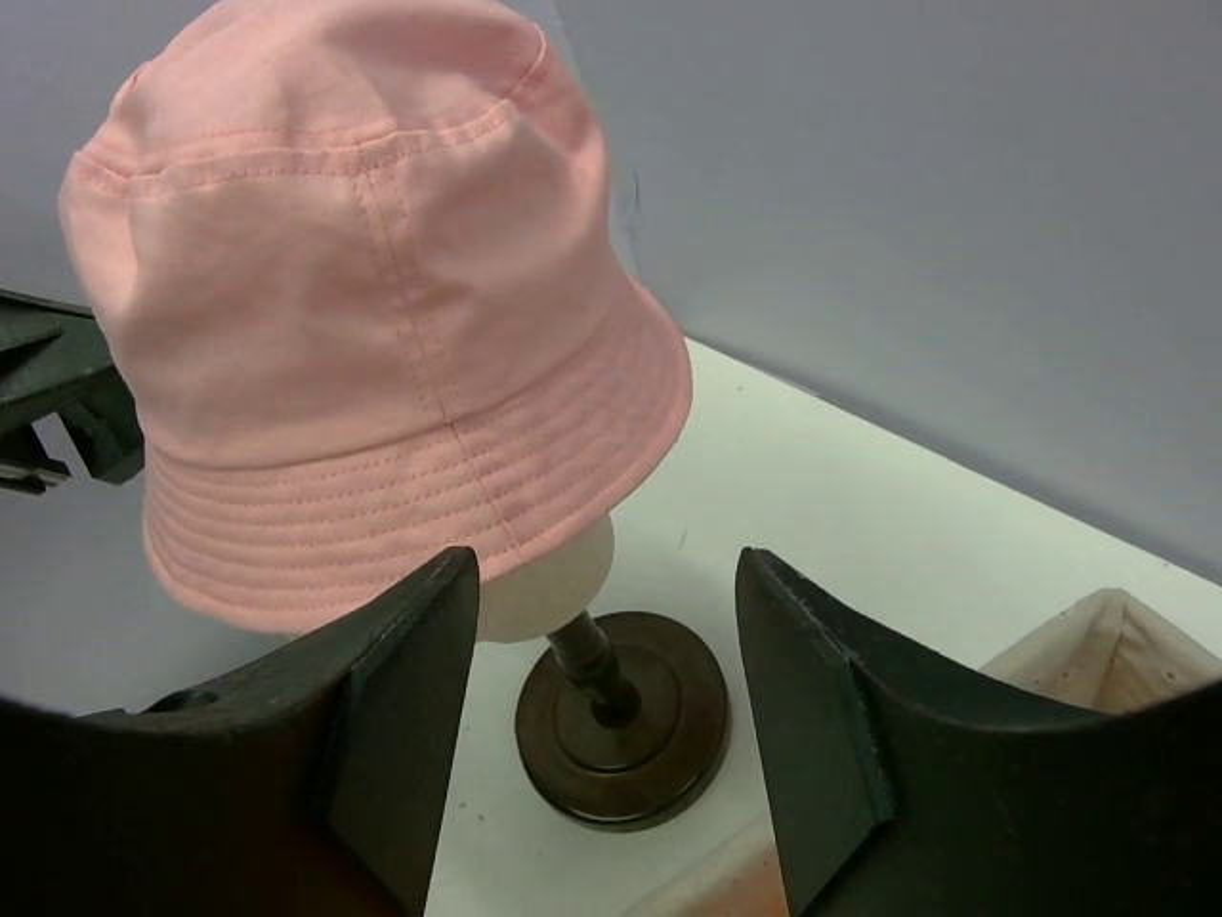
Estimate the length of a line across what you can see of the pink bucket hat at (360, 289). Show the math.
Physical size ~ 15.4 cm
Edges: (115, 357), (606, 221)
Size in pixels = sqrt((606 - 115)**2 + (357 - 221)**2) = 509 px
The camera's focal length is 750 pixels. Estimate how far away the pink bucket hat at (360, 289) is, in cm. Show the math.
Distance = focal length * physical size / size in pixels = 750 * 15.4 / 509 = 22.7 cm
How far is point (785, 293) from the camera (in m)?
0.637
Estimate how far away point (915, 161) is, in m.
0.457
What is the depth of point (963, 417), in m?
0.575
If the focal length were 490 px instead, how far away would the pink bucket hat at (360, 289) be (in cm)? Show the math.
Distance = focal length * physical size / size in pixels = 490 * 15.4 / 509 = 14.8 cm
